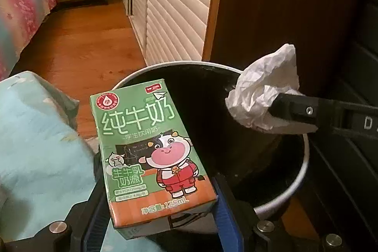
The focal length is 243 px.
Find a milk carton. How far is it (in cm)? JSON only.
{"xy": [150, 149], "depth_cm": 11.3}
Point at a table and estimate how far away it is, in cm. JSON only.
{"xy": [10, 126], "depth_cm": 23.5}
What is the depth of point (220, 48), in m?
0.412
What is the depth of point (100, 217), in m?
0.089
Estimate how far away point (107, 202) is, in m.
0.098
